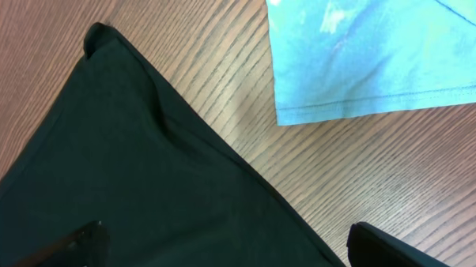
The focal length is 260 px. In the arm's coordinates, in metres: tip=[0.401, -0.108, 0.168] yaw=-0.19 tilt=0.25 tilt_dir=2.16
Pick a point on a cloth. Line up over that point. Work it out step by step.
Cloth: pixel (373, 56)
Going straight down, the gripper lands at: (259, 133)
Error right in the image: about 0.098 m
Error up in the image: about 0.075 m
Image right, in the arm's axes = (cos(yaw), sin(yaw)) = (cos(-0.19), sin(-0.19)) = (0.982, -0.189)
Image up, in the arm's axes = (-sin(yaw), cos(yaw)) = (0.189, 0.982)
Move = error right * image right + error up * image up = 0.098 * (0.982, -0.189) + 0.075 * (0.189, 0.982) = (0.110, 0.055) m
Target = tip + move = (0.401, -0.108) + (0.110, 0.055) = (0.511, -0.053) m
Length of the move = sqrt(0.110^2 + 0.055^2) = 0.123 m
Already lined up (within 0.02 m)? 0.123 >= 0.02, so no
